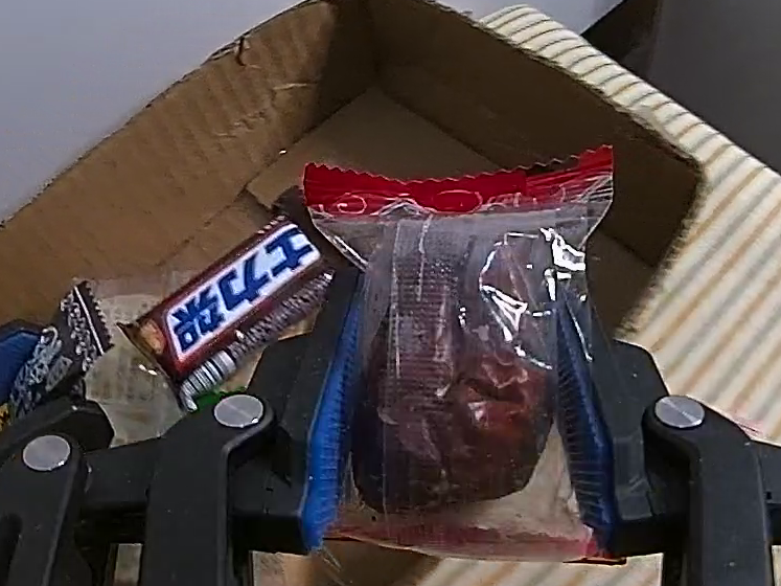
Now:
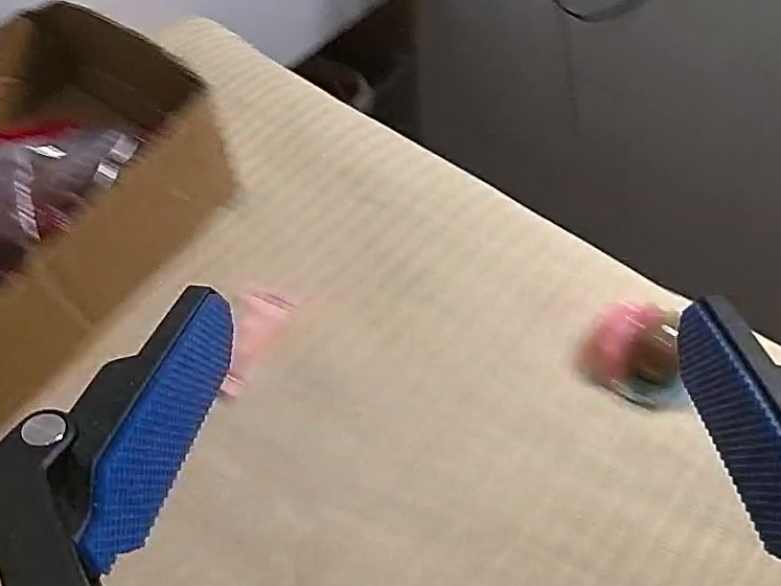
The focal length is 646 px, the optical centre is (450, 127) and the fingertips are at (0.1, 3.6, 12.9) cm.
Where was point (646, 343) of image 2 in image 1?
out of view
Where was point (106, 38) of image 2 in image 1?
[467, 46]
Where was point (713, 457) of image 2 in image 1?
out of view
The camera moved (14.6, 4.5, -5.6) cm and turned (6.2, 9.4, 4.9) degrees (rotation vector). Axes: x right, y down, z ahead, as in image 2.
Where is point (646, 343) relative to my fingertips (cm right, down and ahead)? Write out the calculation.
Same point in image 1: out of view, so can't triangulate
Depth by eye ≈ 22.0 cm
Right of the camera ≈ 7.2 cm
Down from the camera ≈ 7.9 cm
From the fingertips = (right, down, depth) - fingertips = (7.2, 7.9, 22.0) - (0.1, 3.6, 12.9) = (7.1, 4.3, 9.1) cm
Between the fingers? no
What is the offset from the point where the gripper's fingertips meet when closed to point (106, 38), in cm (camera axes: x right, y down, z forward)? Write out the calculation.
Same point in image 1: (467, 46)
Lens distortion: too large to triangulate
Depth by eye ≈ 29.3 cm
Right of the camera ≈ -17.5 cm
Down from the camera ≈ -4.6 cm
From the fingertips = (right, down, depth) - fingertips = (-17.5, -4.6, 29.3) - (0.1, 3.6, 12.9) = (-17.6, -8.2, 16.4) cm
Between the fingers? no
